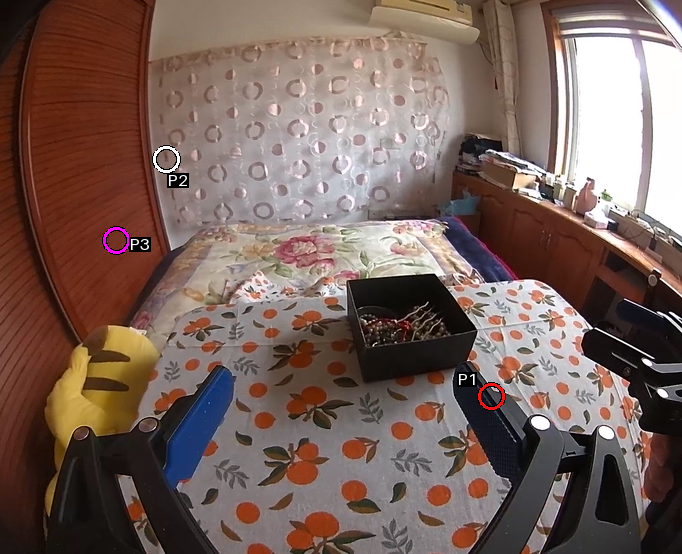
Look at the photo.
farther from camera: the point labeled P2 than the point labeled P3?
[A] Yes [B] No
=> A
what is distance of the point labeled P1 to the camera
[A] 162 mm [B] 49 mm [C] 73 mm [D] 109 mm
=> C
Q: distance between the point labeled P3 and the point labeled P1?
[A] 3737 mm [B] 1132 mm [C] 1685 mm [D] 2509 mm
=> B
